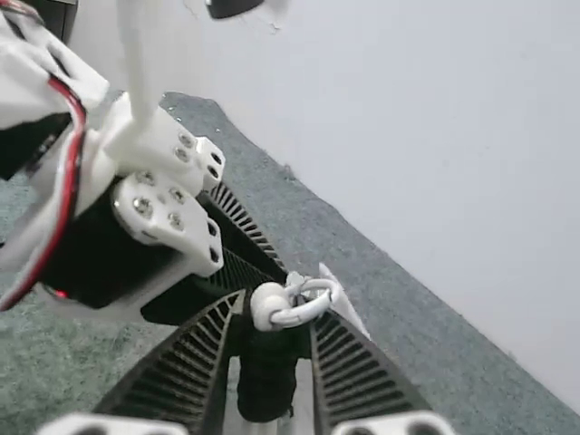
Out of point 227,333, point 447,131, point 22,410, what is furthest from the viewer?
point 447,131

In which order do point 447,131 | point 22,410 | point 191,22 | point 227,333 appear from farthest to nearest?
point 191,22
point 447,131
point 22,410
point 227,333

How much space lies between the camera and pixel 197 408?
0.272 feet

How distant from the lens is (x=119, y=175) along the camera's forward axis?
4.19 inches

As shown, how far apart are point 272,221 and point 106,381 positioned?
258 mm

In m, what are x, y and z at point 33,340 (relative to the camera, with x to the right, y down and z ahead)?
(-0.180, 0.083, 0.279)

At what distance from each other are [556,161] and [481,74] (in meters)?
0.128

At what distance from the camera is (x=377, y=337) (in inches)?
15.73

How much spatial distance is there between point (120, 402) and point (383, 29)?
55.7 cm

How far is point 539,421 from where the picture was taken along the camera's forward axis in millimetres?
405

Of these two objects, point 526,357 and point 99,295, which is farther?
point 526,357

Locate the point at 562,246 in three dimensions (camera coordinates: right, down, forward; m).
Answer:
(0.275, 0.030, 0.427)

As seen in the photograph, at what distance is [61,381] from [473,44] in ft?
1.668

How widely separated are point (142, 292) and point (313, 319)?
0.049 m

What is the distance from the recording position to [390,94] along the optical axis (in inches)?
21.44

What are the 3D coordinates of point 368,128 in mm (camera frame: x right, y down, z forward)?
(99, -126, 573)

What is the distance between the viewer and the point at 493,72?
0.458m

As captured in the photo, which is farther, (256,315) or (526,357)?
(526,357)

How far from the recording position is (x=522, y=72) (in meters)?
0.436

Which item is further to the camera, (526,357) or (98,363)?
(526,357)

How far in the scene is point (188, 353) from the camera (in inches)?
3.79

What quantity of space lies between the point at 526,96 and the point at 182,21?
0.642 metres

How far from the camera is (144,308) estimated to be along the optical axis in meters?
0.125
